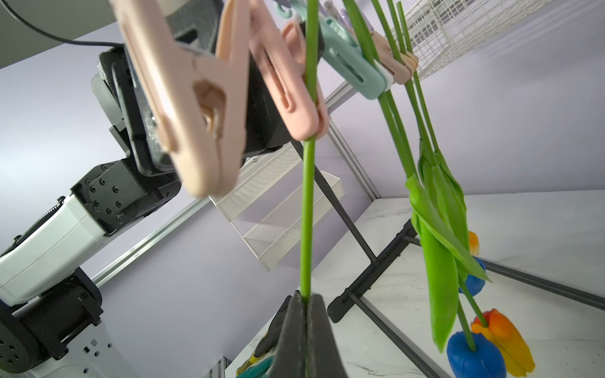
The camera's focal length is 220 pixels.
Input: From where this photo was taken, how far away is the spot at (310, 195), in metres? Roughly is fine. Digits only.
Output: 0.08
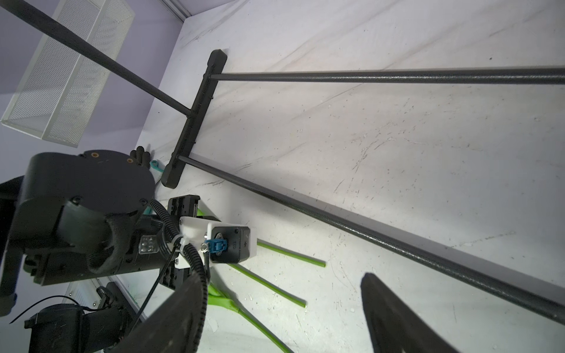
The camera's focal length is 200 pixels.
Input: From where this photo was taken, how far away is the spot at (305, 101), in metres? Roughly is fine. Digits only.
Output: 0.33
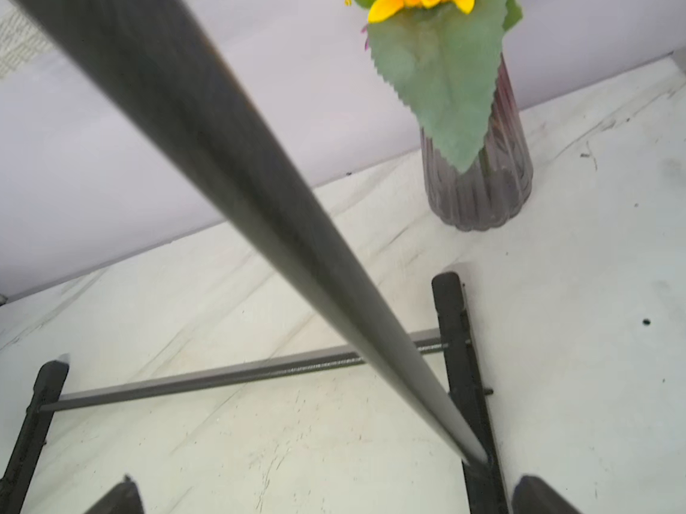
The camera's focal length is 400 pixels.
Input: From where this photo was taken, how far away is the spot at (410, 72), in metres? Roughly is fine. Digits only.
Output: 0.22
